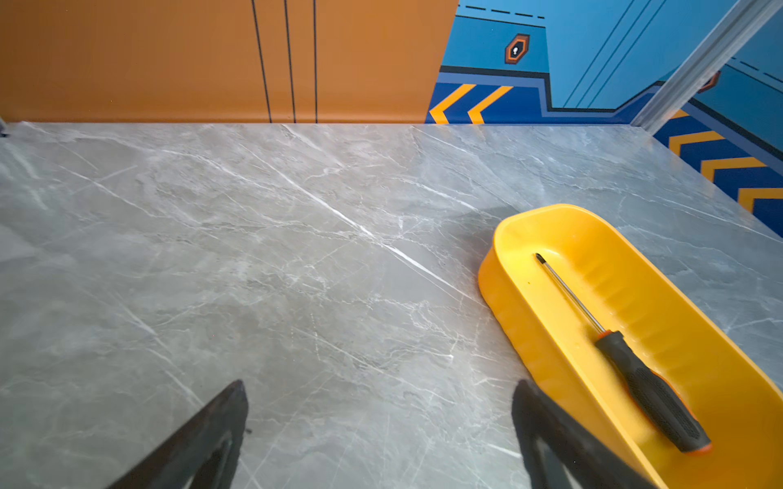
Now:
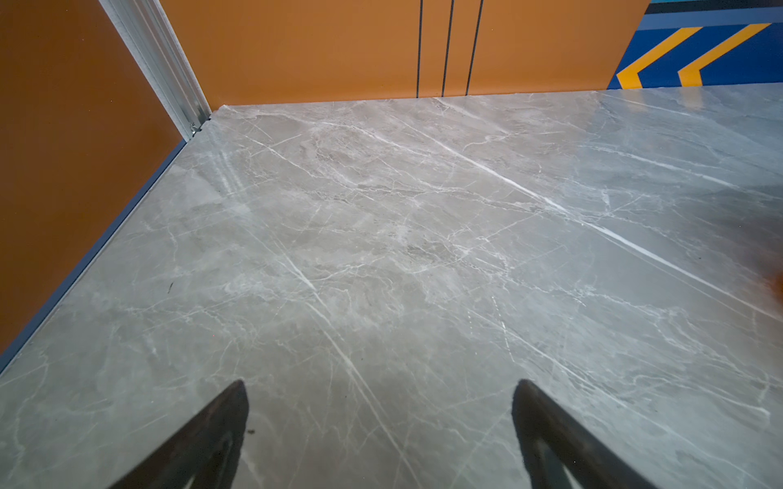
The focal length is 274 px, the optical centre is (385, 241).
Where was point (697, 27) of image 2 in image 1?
[473, 84]
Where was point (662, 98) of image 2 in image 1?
[453, 136]
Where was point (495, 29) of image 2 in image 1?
[330, 69]
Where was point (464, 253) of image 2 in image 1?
[293, 281]
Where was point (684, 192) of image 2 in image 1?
[448, 216]
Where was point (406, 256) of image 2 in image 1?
[245, 290]
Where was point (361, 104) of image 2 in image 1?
[208, 129]
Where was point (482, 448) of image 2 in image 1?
[289, 425]
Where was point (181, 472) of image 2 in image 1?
on the gripper
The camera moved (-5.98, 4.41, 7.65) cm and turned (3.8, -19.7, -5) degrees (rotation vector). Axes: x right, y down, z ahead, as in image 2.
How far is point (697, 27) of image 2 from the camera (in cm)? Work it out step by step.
In image 1: (473, 84)
Lens distortion: small, but non-square pixels can throw off triangulation
Estimated depth ≈ 35.4 cm
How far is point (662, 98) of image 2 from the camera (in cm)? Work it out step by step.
In image 1: (453, 136)
Lens distortion: small, but non-square pixels can throw off triangulation
Estimated depth ≈ 35.0 cm
